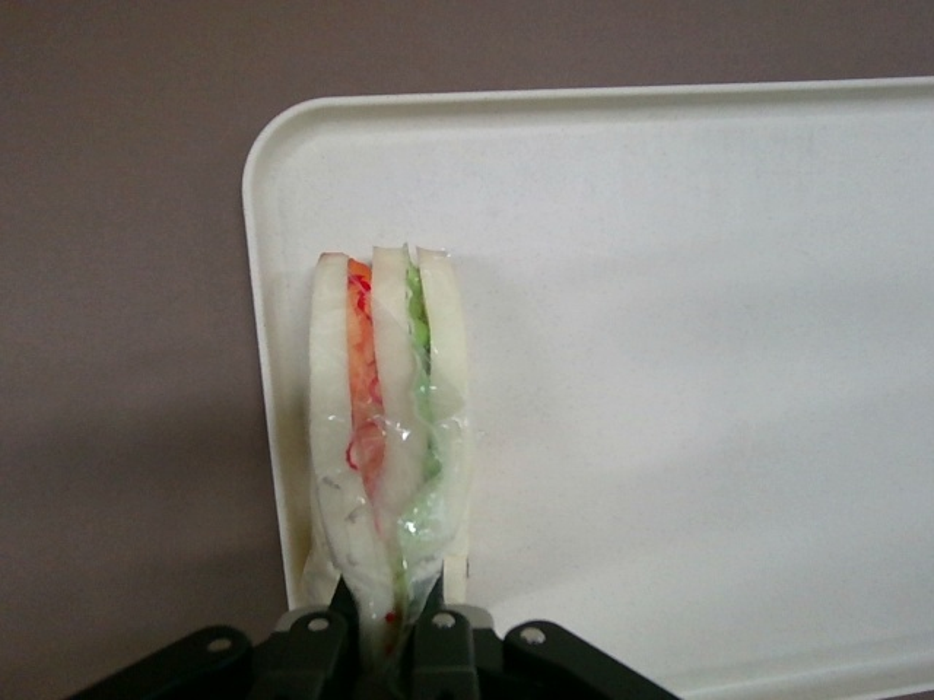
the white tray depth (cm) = 23.8
